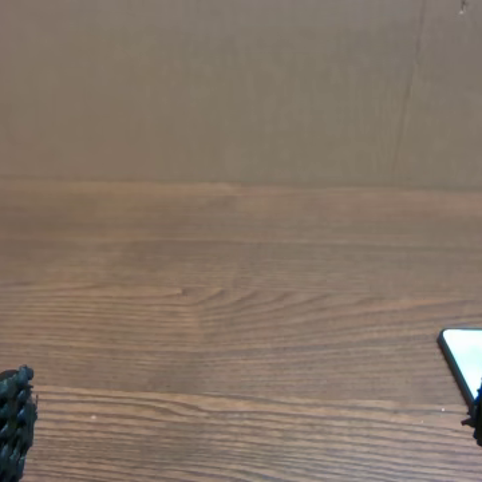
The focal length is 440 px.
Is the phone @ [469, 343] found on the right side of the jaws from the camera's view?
Yes.

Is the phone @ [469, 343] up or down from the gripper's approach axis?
down

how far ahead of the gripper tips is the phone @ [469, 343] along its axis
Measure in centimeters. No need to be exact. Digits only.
20

